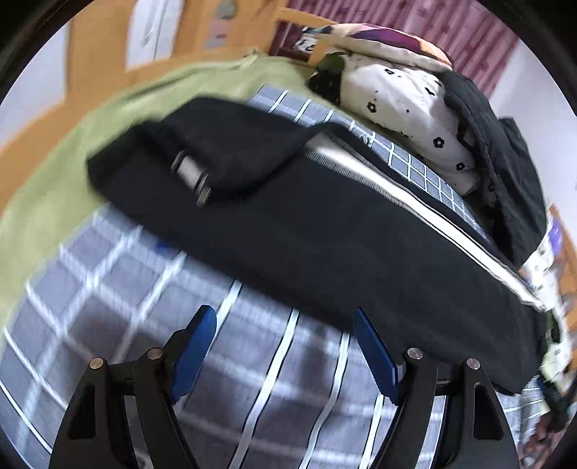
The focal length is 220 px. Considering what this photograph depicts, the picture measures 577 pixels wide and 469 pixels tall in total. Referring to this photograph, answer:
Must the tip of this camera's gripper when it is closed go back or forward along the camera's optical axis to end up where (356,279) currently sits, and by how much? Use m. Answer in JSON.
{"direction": "forward", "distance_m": 0.028}

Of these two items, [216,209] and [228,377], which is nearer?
[228,377]

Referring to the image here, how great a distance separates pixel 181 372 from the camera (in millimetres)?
65

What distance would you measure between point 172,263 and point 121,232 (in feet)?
0.152

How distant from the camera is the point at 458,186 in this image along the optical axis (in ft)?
1.294

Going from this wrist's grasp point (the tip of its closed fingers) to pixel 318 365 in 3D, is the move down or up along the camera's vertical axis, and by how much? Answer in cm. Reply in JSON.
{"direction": "down", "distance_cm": 3.5}

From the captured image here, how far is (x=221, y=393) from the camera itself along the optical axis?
96 mm

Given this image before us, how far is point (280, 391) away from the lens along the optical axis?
107 millimetres

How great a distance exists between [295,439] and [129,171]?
0.229 m

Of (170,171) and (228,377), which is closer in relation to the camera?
(228,377)

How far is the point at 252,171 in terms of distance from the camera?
17.1 cm

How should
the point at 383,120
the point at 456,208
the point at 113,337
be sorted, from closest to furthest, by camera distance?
1. the point at 113,337
2. the point at 456,208
3. the point at 383,120

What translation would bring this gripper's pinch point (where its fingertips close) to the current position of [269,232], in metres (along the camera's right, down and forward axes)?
(-0.010, -0.047, 0.027)

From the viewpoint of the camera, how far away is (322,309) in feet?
0.463

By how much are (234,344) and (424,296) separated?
0.547 feet

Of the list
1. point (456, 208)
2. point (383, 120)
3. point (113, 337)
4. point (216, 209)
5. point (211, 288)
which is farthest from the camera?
point (383, 120)

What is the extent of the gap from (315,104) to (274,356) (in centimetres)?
37.0

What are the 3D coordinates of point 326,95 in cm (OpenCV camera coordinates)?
(10.5, -39.3, 45.8)

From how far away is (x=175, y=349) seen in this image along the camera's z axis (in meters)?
0.072

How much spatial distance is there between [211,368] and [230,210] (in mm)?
107

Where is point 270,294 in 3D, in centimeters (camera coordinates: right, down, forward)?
(-0.9, 2.8, 13.8)

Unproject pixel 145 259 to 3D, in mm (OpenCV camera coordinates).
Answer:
(-88, 5, 121)

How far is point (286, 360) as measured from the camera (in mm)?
119

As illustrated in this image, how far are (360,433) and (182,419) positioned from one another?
107mm

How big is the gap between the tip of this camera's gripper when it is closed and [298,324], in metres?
0.015

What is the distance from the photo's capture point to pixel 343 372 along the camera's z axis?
124 mm

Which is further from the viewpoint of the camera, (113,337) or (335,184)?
(335,184)
